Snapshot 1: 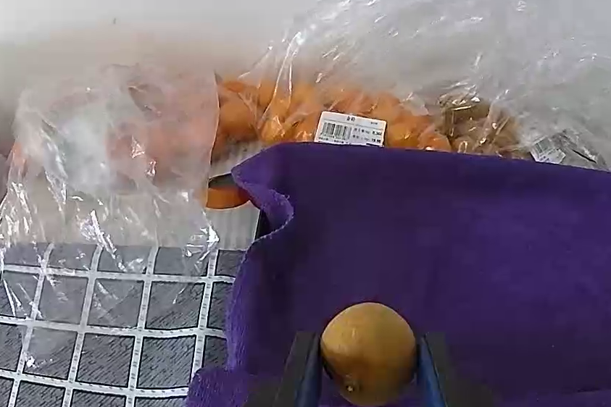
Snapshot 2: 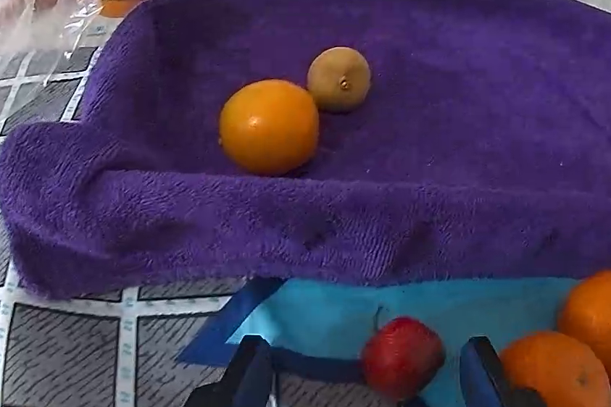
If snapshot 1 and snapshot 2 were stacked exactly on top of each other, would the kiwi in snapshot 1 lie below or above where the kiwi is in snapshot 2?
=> Below
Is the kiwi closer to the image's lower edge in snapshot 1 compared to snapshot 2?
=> Yes
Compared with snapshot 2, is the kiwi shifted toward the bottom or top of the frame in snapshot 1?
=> Bottom
